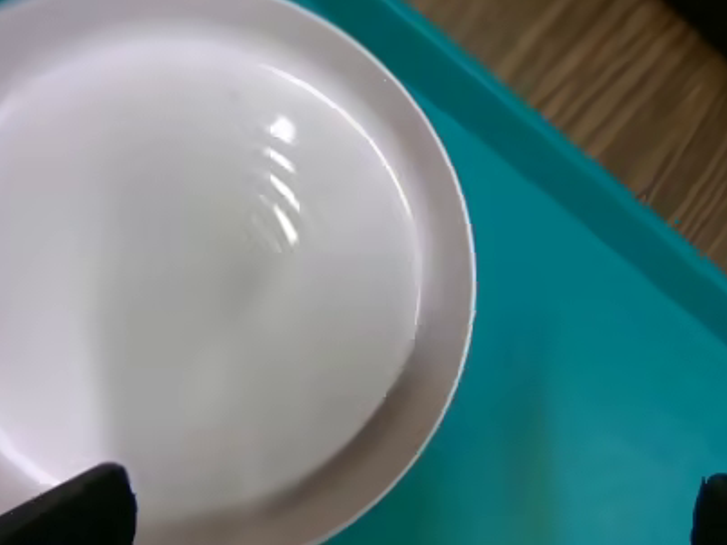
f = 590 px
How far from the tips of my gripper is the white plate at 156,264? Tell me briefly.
My estimate: 13.7 cm.

